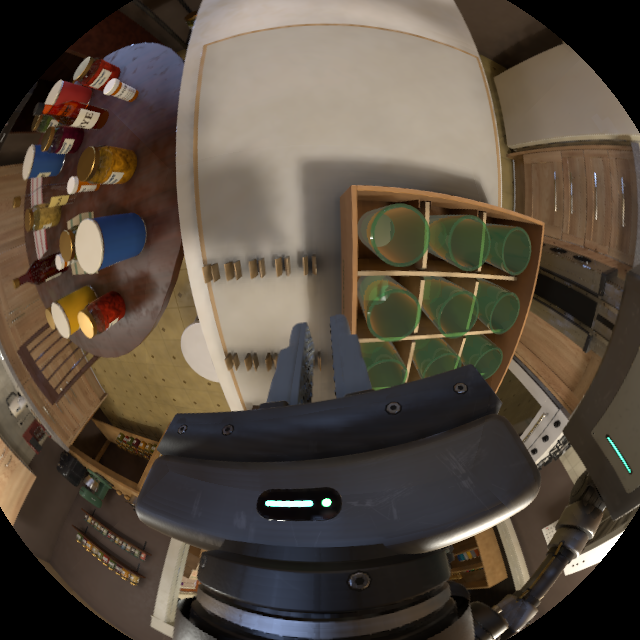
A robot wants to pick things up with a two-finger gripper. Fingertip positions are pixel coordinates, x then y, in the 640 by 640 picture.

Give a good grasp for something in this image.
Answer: [[248, 340], [256, 376]]

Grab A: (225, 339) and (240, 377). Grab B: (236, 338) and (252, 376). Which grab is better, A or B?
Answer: A

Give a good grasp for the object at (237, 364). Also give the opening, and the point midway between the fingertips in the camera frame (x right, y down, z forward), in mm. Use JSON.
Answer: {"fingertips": [[231, 374], [235, 342]], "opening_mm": 61, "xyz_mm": [-126, 57, 304]}

